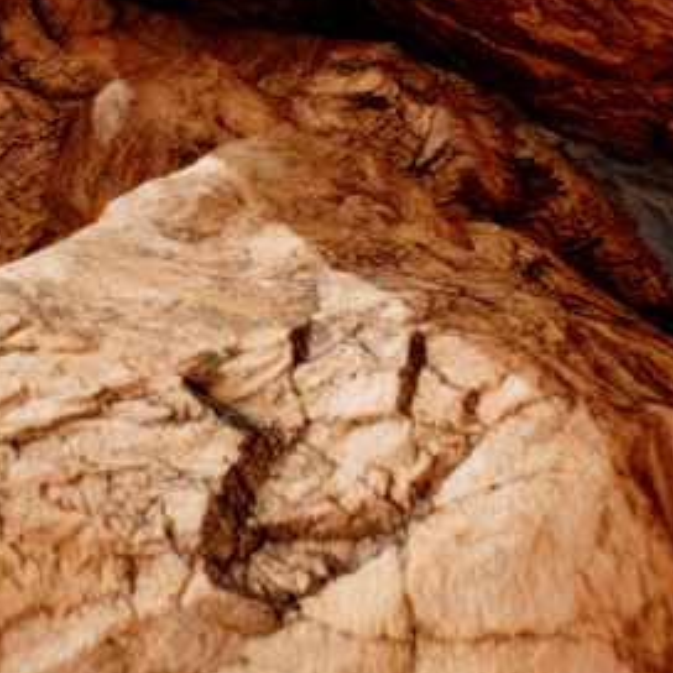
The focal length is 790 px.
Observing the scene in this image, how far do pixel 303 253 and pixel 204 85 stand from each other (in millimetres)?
6020

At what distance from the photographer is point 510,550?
5.57 metres

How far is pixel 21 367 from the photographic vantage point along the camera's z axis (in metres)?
6.61

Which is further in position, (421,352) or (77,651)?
(421,352)

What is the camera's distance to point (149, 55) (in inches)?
713

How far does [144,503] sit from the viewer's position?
18.9 feet

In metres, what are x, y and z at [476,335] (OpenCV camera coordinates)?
(1.23, -0.04, 6.98)

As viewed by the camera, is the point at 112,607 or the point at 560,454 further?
the point at 560,454

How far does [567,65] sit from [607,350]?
27.4 feet

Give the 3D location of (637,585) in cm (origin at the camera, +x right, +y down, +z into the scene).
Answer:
(203, 164, 560)

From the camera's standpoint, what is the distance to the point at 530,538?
5601 millimetres

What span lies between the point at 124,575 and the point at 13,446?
4.20ft

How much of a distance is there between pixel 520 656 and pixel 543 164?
1203 cm

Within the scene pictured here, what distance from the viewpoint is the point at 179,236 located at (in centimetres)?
988

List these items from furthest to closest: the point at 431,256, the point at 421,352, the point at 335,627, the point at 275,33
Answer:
the point at 275,33, the point at 431,256, the point at 421,352, the point at 335,627

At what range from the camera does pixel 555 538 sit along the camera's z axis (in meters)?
5.62

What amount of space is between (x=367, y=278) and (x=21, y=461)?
3.74m

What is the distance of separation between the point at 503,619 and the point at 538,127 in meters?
14.4

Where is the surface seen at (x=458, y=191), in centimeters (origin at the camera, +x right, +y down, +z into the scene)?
(221, -265, 1401)

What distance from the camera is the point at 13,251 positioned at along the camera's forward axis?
14.3 meters

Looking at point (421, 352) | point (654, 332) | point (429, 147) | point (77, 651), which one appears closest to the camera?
point (77, 651)

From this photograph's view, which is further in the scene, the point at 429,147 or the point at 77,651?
the point at 429,147

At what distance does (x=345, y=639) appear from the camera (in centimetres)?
540
